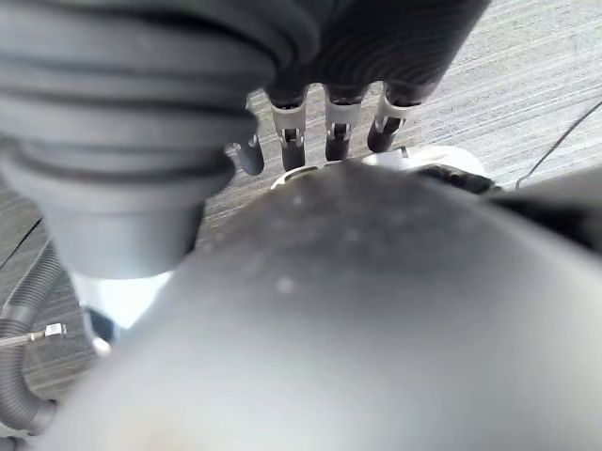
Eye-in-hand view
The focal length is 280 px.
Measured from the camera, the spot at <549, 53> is 22.4in away.
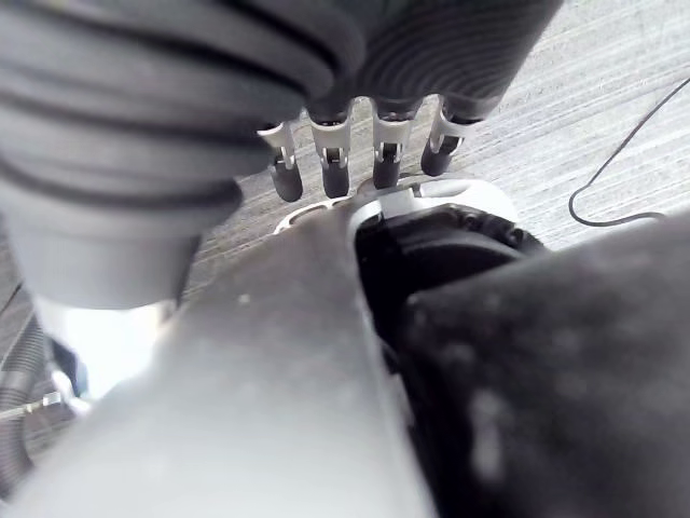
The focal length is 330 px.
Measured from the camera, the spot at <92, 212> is 1.6in away.
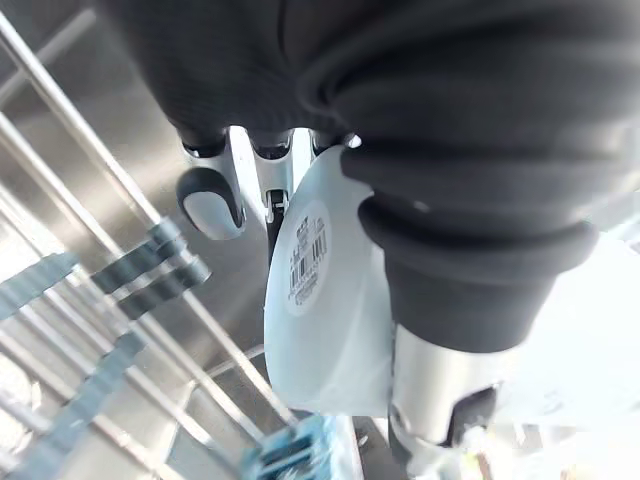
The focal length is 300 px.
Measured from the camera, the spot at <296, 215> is 4.2in away.
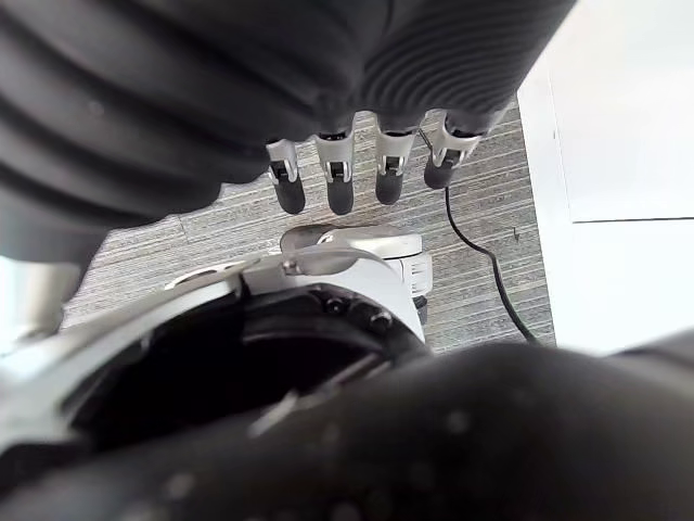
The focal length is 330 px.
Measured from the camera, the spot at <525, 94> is 23.4in away.
